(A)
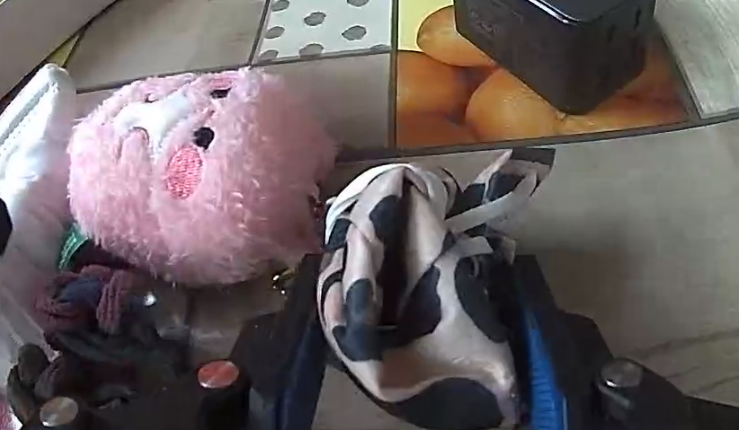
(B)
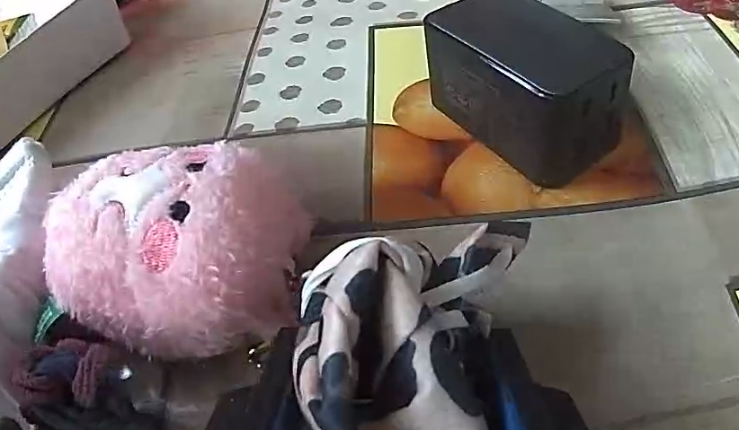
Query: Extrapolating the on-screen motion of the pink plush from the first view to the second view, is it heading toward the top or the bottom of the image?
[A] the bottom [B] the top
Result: [A]
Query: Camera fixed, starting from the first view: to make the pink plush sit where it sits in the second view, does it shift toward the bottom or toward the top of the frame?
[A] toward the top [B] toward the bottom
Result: [B]
